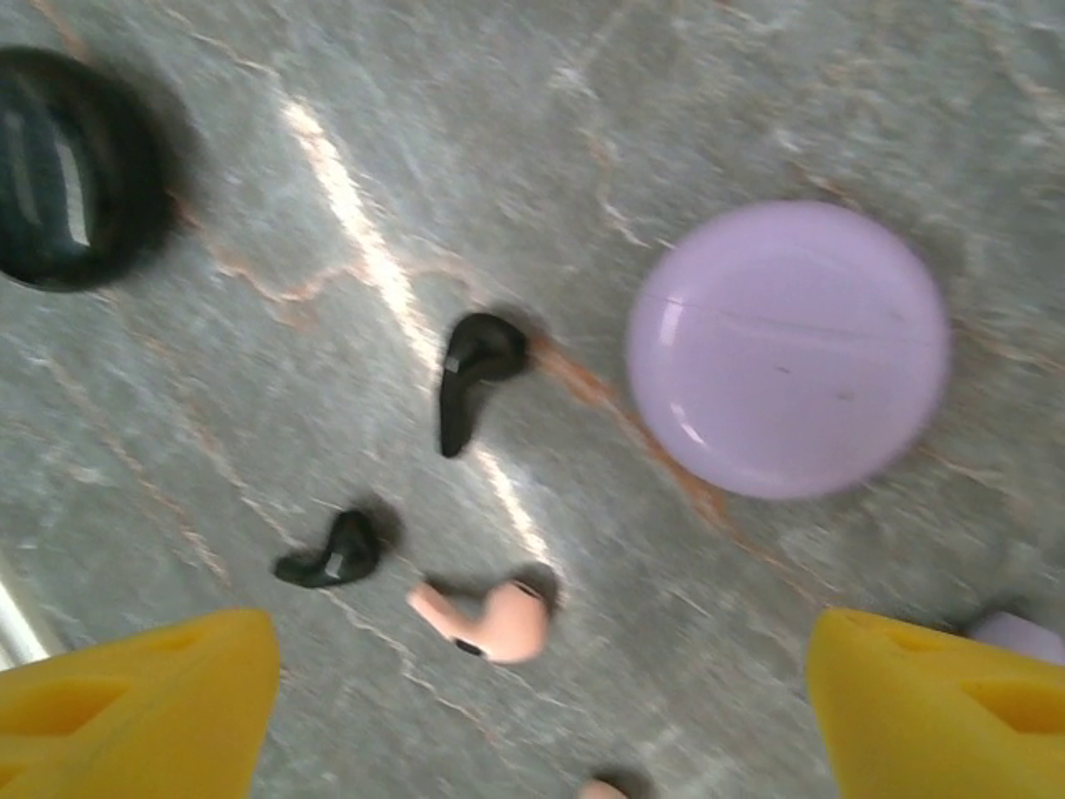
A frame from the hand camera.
To get the black earbud at (350, 558) out of the picture by the longest sideways route, do I slide it left or right?

right

Would rotating the camera to the left push the round lilac charging case at (789, 332) further from the centre of view?

yes

